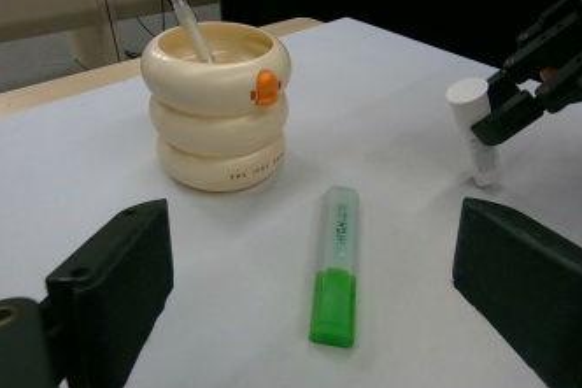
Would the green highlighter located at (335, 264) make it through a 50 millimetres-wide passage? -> yes
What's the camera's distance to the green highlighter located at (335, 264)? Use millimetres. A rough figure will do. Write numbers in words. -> two hundred thirty-two millimetres
